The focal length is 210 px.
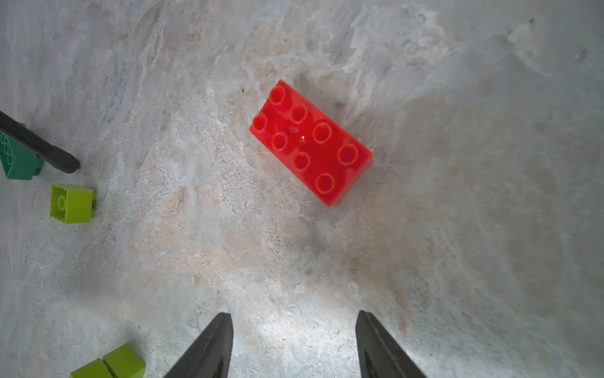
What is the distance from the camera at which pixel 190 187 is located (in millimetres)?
168

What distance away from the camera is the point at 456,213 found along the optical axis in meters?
0.102

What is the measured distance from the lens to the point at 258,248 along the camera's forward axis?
144 millimetres

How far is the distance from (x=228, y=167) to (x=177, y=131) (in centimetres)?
6.0

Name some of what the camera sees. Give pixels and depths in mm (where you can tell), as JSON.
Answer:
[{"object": "single lime brick", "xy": [72, 203], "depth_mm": 202}, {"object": "dark green brick", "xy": [18, 160]}, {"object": "red lego rectangle", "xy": [310, 142], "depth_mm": 110}]

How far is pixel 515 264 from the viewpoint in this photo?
0.094m

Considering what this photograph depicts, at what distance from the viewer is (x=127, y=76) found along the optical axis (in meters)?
0.198

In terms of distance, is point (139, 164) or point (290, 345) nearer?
point (290, 345)

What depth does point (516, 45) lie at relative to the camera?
0.305 ft

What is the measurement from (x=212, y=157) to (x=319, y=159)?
0.091 m

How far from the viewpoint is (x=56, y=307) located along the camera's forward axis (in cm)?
25.5

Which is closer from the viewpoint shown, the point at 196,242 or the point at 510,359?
the point at 510,359

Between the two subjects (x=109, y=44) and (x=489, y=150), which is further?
(x=109, y=44)

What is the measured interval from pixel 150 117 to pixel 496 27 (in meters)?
0.234

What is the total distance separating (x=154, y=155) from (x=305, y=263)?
156 millimetres

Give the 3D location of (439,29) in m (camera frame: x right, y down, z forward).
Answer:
(0.072, -0.078, 0.104)

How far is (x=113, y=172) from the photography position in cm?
20.8

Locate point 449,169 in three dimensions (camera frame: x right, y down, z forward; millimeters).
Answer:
(76, -14, 102)
